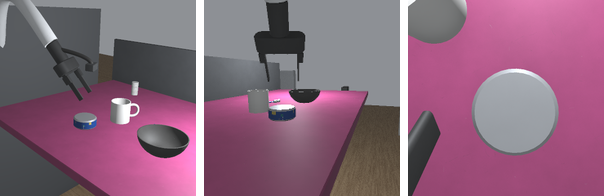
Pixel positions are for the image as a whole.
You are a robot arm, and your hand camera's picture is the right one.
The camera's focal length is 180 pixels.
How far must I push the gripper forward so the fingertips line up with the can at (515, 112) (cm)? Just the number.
6.4
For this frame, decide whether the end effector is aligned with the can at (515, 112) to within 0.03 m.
no
